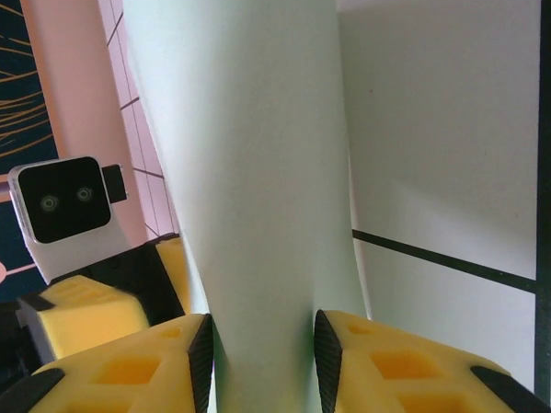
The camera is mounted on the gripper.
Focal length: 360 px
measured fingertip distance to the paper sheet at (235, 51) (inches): 3
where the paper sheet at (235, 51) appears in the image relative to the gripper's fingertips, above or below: above
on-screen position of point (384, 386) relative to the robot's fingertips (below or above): below
